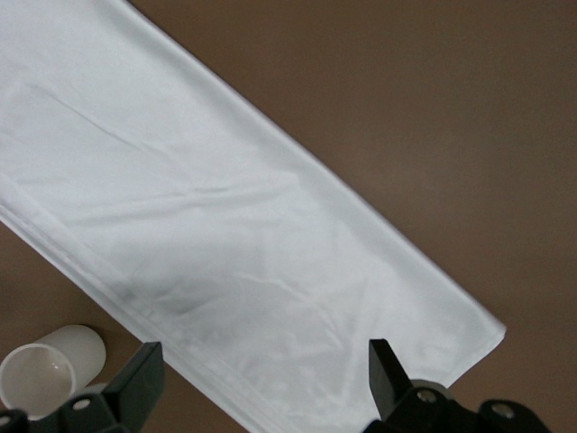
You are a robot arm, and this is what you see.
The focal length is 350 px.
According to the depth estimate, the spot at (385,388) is 12.3 centimetres from the camera.
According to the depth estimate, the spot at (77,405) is 10.1 centimetres from the camera.
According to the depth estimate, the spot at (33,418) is 31.9 centimetres from the camera.
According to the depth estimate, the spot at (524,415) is 9.3 centimetres from the camera.
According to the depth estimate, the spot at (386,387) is 12.2 centimetres from the camera.
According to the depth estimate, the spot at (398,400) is 10.8 centimetres from the camera.
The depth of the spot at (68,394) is 36.4 centimetres.
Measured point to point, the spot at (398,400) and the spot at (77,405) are 9.7 centimetres apart.
